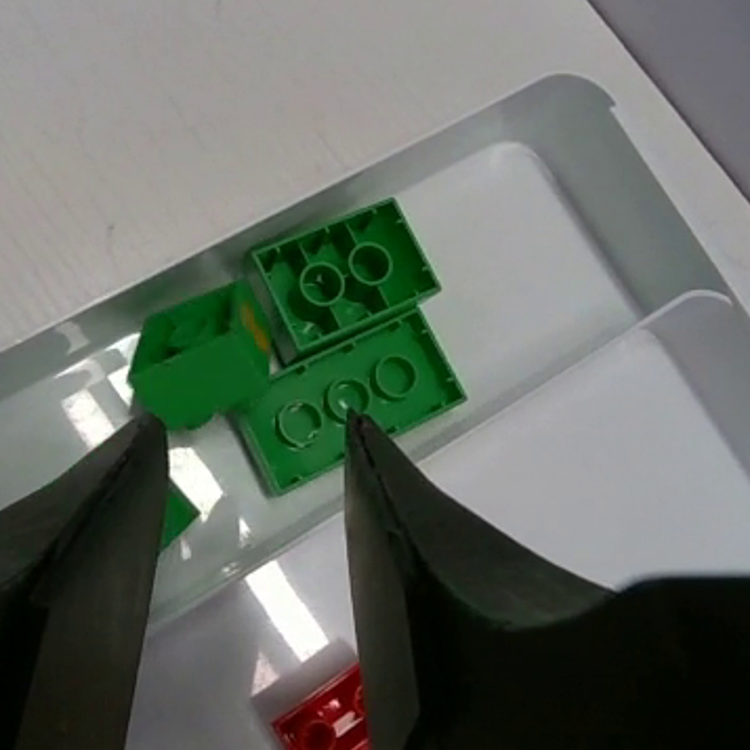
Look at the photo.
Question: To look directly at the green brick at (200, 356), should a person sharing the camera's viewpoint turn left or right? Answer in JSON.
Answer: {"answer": "left"}

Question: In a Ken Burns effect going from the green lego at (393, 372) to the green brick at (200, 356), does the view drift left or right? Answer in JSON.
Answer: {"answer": "left"}

